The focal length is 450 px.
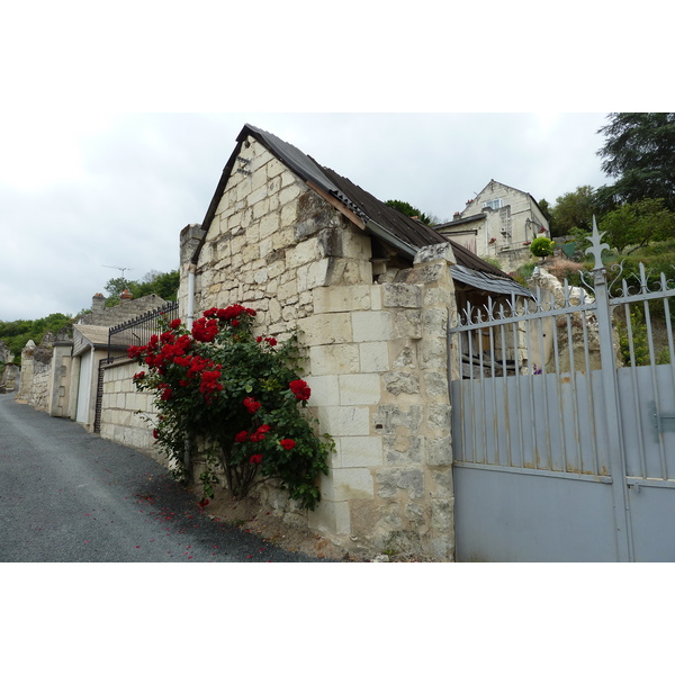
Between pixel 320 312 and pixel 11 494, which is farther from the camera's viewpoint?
pixel 11 494

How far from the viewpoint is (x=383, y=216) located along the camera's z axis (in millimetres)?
5734

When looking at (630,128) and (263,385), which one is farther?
(630,128)

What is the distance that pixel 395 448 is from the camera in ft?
12.2

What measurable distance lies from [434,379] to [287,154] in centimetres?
291

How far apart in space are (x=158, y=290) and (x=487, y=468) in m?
29.7

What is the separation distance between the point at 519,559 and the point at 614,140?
24.1 meters

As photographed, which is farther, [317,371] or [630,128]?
[630,128]

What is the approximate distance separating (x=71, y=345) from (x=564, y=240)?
21709 mm

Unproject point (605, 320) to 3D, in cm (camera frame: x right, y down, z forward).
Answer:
(173, -11, 287)

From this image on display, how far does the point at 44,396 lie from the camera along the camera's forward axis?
16.0 metres

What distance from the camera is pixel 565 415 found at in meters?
3.03

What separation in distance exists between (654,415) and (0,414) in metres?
16.6

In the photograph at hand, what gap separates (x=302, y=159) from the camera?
5.32 m

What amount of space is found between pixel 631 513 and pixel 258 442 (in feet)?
8.94

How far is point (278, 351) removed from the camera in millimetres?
4301

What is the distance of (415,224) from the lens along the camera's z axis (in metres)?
7.36

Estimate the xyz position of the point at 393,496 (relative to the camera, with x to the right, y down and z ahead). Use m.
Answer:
(0.46, 1.32, 3.69)

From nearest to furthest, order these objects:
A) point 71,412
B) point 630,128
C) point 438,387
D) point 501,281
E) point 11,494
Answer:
point 438,387
point 11,494
point 501,281
point 71,412
point 630,128

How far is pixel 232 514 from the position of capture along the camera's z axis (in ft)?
15.0

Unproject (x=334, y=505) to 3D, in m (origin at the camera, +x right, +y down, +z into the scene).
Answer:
(-0.02, 1.40, 3.70)

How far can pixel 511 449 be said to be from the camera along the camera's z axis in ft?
10.9

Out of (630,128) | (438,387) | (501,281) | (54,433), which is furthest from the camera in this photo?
(630,128)
